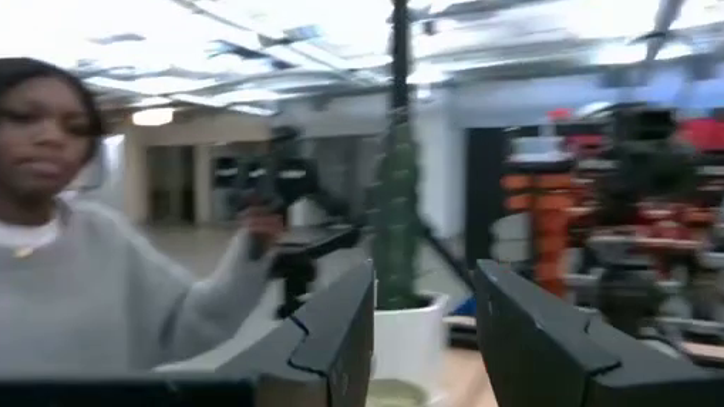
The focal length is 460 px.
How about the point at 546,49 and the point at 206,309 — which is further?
the point at 546,49

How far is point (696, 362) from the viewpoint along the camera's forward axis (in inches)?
26.60

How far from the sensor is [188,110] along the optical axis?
508.1 centimetres

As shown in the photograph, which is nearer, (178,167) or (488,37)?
(488,37)

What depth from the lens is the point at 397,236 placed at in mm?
569

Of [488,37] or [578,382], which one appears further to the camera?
[488,37]

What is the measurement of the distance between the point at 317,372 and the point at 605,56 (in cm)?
525.4

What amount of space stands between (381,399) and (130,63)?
5.110m

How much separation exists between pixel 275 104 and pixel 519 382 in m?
5.267

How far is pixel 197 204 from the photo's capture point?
5.030 metres

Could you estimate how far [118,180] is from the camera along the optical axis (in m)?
4.944

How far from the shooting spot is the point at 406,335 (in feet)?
1.740

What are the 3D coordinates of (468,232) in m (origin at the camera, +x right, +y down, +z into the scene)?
(1.021, 0.278, 4.400)

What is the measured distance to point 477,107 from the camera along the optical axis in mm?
4934

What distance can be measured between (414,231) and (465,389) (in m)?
0.250

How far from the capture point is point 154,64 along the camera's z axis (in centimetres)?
474.4

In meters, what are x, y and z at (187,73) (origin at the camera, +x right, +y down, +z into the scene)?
(-1.838, -1.371, 4.914)

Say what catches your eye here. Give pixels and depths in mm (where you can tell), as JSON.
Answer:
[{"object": "grey sweater", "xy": [54, 302]}, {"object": "pot", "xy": [408, 332], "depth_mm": 530}]
